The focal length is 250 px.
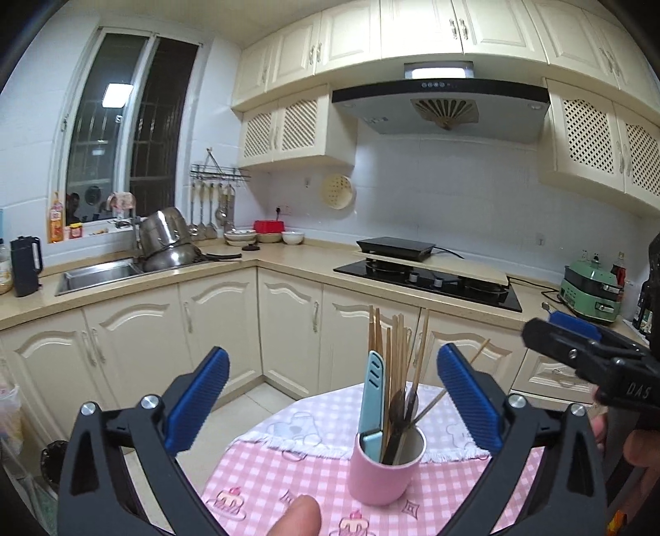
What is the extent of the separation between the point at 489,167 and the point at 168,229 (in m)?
1.631

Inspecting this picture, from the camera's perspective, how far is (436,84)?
0.668 metres

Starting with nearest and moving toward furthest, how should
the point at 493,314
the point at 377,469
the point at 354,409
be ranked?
the point at 377,469 < the point at 354,409 < the point at 493,314

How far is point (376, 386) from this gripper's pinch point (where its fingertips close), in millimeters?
164

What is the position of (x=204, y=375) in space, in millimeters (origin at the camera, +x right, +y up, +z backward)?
(-52, -40, -88)

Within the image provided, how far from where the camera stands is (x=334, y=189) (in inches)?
60.59

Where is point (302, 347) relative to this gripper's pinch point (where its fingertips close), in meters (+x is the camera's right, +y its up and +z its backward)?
(-0.144, -0.306, -1.042)

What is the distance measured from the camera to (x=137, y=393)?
746 mm

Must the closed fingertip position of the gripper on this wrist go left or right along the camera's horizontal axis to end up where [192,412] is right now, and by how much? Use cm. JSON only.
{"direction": "left", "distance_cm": 5.1}

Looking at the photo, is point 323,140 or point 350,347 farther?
point 323,140

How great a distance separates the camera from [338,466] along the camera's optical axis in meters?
0.294

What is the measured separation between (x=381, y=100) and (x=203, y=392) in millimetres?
1119

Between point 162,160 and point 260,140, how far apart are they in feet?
2.169

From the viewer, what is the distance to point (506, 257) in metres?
1.079

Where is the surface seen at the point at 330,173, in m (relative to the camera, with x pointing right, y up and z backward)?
(-0.011, 0.658, -1.542)

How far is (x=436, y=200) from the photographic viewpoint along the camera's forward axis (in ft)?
4.062

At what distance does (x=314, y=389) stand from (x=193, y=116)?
1792mm

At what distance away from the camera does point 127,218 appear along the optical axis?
0.959 metres

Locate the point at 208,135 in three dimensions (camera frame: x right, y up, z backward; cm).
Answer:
(-81.9, 93.4, -134.6)

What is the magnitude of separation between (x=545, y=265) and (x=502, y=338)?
2.163 feet

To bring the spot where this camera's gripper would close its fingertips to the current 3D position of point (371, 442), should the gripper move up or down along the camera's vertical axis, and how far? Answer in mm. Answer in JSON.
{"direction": "down", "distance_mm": 159}

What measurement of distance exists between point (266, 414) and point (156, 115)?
1902mm

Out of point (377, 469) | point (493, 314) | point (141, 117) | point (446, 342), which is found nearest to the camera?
point (377, 469)

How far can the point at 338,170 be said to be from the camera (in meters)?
1.513

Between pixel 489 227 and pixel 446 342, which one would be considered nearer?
pixel 446 342

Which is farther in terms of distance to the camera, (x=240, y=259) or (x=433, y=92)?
(x=240, y=259)

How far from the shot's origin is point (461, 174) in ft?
3.703
